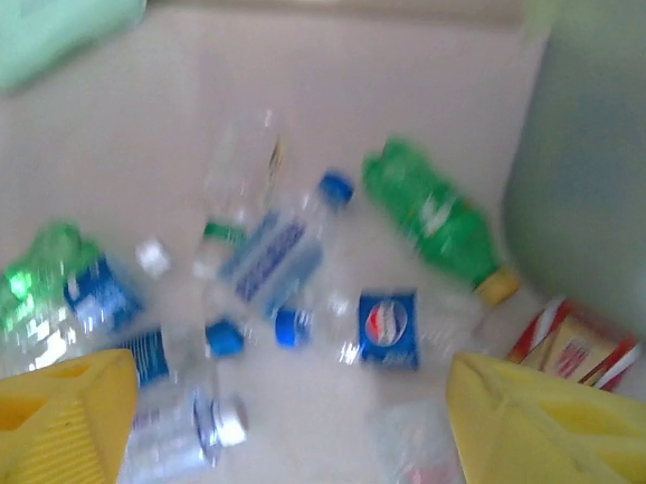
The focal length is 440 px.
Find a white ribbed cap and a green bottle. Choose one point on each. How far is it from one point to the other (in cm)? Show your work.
White ribbed cap: pixel (229, 410), depth ≈ 32.6 cm
Green bottle: pixel (448, 231), depth ≈ 33.4 cm
Difference across the image ≈ 21.3 cm
Depth difference = 33.4 − 32.6 = 0.8 cm
Straight-line distance = √(difference across the image² + depth difference²) = √(21.3² + 0.8²) = 21.3 cm
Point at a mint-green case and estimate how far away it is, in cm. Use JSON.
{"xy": [13, 9], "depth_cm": 54.6}
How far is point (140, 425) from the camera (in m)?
0.314
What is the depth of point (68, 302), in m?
0.369
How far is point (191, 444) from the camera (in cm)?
31.0
